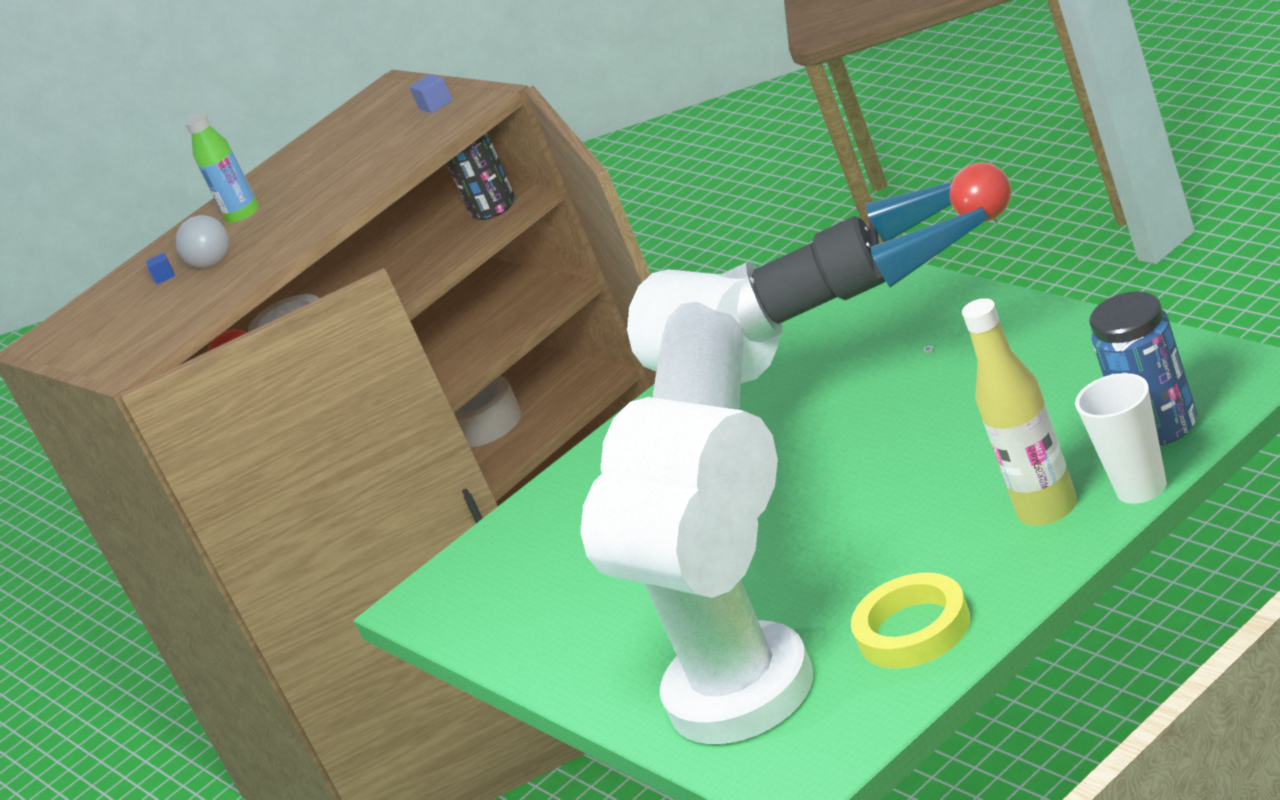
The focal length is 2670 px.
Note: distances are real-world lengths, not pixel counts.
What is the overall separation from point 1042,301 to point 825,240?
313 mm

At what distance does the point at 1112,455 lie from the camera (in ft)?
8.122

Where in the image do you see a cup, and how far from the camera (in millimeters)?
[1124, 435], 2457 millimeters

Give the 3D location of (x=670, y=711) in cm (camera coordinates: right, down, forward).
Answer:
(2.8, 28.5, 244.3)

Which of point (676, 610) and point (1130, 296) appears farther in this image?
point (1130, 296)

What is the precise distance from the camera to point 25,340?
3.428 m

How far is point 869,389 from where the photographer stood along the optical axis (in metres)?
2.844

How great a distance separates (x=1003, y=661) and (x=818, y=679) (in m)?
0.176

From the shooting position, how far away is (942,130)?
4728 millimetres

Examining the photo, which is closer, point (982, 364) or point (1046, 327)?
point (982, 364)

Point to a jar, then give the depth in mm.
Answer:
(1146, 355), 2510 mm

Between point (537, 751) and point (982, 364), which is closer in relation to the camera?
point (982, 364)

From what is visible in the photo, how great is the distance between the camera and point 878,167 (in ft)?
15.108

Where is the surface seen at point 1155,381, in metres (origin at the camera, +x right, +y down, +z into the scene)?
(0.488, -0.018, 2.525)

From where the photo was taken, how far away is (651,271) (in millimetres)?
4678

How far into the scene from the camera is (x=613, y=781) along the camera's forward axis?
11.526 ft

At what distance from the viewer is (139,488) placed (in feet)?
10.892

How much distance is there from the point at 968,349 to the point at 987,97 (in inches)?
79.18

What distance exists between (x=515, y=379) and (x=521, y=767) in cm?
59.1
